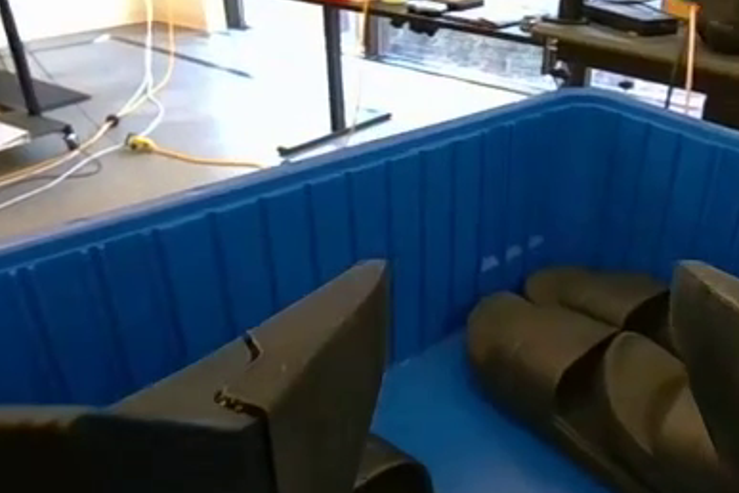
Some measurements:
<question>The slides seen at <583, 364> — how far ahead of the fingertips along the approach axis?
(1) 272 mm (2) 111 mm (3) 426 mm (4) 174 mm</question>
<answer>1</answer>
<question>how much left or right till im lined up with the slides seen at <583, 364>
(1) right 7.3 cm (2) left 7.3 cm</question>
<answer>1</answer>
